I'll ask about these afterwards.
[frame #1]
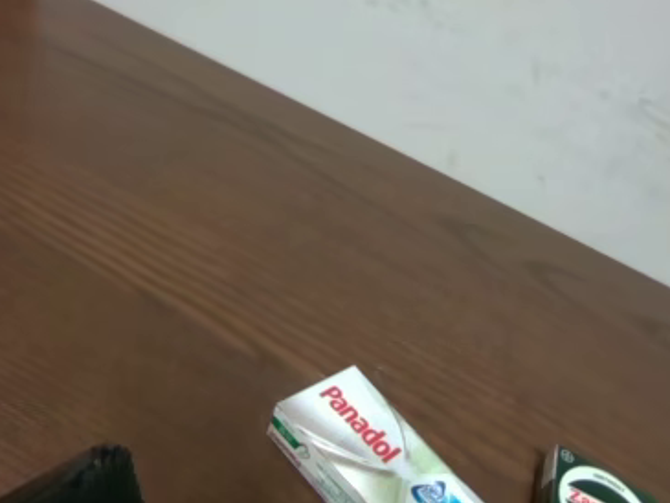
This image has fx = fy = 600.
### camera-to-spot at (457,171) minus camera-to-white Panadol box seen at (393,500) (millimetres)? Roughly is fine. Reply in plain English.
The offset in depth of the spot at (457,171) relative to the white Panadol box seen at (393,500) is 348 millimeters.

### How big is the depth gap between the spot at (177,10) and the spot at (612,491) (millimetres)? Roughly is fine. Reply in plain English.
Compared with the spot at (612,491), the spot at (177,10) is farther from the lens by 349 millimeters.

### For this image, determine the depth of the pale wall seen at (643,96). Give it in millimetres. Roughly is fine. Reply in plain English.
From the viewpoint of this photo, the pale wall seen at (643,96) is 500 millimeters away.

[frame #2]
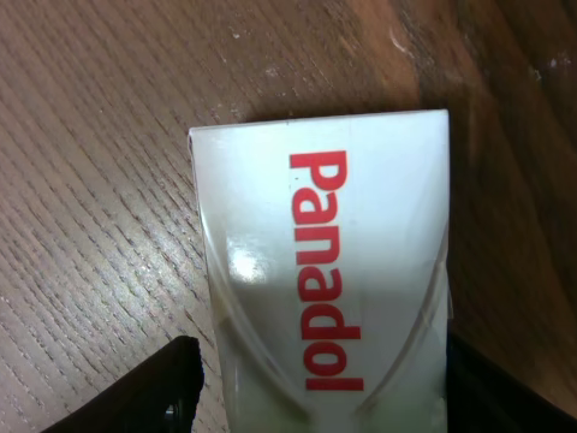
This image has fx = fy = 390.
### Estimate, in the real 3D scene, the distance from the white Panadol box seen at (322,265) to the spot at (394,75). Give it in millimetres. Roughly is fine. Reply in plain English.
Taking depth into account, the white Panadol box seen at (322,265) and the spot at (394,75) are 54 millimeters apart.

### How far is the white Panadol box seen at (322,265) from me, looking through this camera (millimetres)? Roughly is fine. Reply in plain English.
Measured from the camera, the white Panadol box seen at (322,265) is 75 millimeters away.

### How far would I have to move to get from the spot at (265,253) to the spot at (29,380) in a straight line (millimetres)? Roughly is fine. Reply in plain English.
The real-world distance between the spot at (265,253) and the spot at (29,380) is approximately 92 millimeters.

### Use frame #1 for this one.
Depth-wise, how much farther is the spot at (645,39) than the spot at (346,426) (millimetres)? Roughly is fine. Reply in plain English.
The difference in camera distance, the spot at (645,39) minus the spot at (346,426), is 204 millimeters.

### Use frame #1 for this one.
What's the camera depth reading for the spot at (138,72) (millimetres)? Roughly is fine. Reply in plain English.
Seen from the camera, the spot at (138,72) lies at a depth of 578 millimeters.

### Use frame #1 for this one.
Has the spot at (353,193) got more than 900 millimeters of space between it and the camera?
no

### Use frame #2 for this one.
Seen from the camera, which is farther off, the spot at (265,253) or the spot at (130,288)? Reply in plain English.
Out of the spot at (265,253) and the spot at (130,288), the one further from the camera is the spot at (130,288).

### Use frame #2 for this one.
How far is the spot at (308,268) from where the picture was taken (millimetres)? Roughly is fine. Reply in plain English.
The range from the camera to the spot at (308,268) is 75 millimeters.

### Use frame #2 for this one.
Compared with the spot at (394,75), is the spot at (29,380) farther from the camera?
yes

